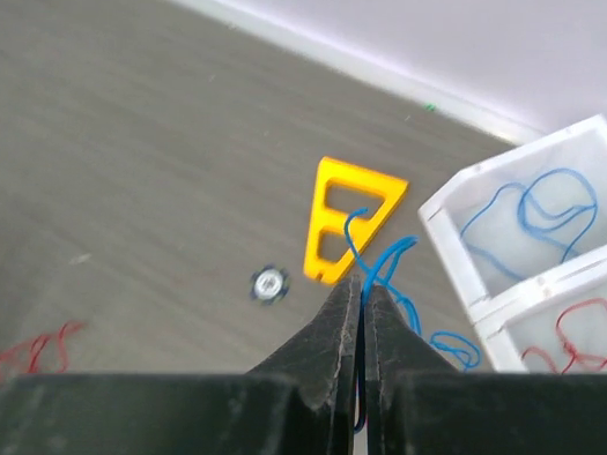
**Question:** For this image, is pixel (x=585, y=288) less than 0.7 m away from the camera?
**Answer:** Yes

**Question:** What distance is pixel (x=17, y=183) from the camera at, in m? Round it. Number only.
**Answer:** 0.63

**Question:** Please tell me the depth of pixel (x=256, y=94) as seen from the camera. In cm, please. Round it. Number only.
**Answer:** 60

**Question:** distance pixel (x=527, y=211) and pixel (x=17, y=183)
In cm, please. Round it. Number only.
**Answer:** 57

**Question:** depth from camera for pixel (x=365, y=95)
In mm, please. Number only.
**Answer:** 567

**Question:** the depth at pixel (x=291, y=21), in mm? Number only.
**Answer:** 616

